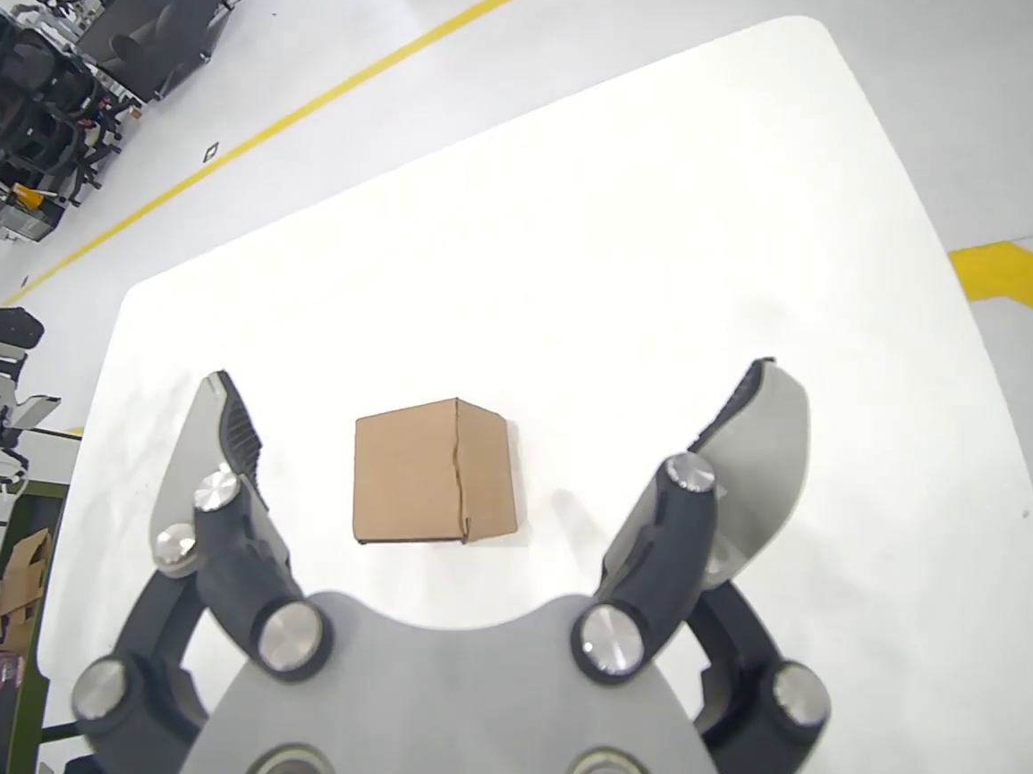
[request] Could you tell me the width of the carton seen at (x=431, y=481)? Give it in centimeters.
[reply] 11.2 cm
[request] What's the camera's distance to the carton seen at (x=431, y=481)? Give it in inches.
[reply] 10.2 in
